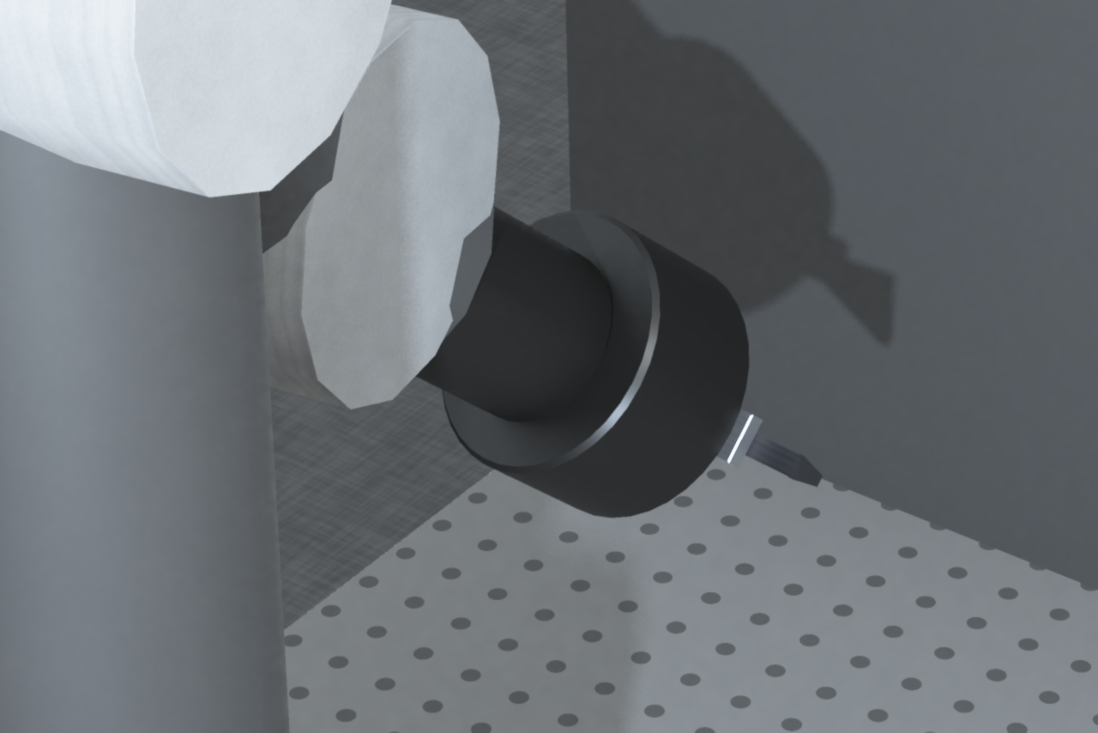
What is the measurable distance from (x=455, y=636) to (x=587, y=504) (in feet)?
0.667

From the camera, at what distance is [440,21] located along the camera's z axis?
1.011 metres

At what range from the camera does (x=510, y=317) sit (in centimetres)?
109.5

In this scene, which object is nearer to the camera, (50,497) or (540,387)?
(50,497)

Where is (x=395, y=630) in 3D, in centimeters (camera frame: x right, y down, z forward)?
(-5.5, 9.5, 135.4)

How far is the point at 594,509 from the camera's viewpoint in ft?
3.819

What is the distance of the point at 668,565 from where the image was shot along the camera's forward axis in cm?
138.3

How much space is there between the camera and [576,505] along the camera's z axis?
3.827ft

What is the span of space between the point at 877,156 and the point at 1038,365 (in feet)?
0.305

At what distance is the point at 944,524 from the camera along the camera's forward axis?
1.397 meters

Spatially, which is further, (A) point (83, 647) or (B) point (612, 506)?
(B) point (612, 506)

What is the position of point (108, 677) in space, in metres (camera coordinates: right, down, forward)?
(-0.097, 0.068, 0.827)

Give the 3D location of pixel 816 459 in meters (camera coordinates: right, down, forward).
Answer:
(0.101, 0.035, 1.423)

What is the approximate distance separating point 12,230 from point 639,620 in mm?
616

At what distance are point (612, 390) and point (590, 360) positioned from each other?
0.036 ft

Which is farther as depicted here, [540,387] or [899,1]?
[899,1]

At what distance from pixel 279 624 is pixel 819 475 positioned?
14.03 inches

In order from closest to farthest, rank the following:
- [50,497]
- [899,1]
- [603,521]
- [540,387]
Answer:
[50,497]
[540,387]
[899,1]
[603,521]

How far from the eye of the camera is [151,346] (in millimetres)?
789

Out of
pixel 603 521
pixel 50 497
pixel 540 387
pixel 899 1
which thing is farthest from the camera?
pixel 603 521

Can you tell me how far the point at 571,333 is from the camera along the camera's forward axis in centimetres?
111.4

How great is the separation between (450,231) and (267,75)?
29.4cm

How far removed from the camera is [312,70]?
77.3 centimetres
